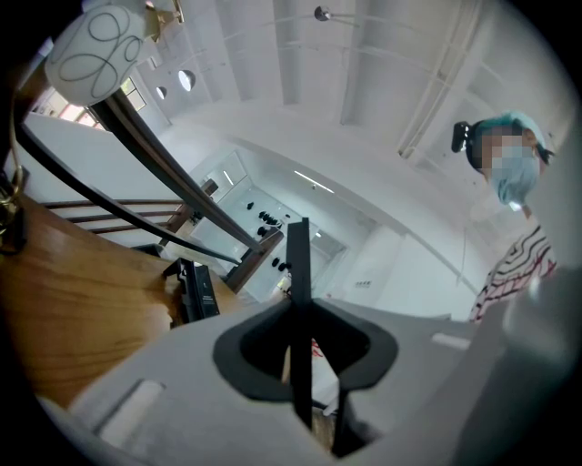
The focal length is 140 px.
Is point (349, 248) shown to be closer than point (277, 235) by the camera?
No

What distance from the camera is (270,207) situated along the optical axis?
3963 millimetres

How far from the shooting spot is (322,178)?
1788 millimetres

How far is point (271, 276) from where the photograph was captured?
10.803 feet

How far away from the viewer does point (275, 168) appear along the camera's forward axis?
14.005ft

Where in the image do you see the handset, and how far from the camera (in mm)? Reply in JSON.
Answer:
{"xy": [195, 291], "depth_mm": 317}

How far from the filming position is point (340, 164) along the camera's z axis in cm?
178.6

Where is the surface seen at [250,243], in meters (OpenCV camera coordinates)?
(-0.375, 0.098, 1.093)

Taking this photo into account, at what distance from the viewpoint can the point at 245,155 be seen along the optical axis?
335.3 cm

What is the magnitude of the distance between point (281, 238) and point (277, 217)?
7.707 ft

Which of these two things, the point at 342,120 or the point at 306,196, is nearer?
the point at 342,120

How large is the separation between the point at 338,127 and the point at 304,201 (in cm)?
215.2

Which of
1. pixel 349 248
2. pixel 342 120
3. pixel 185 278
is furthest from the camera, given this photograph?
pixel 349 248

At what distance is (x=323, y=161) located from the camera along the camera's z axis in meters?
1.82

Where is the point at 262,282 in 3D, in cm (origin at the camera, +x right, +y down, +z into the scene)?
(-83.7, 126.6, 323.2)

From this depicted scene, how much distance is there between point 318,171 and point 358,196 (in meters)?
0.62

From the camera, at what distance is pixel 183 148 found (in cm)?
265.0

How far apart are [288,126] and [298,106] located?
98.7cm
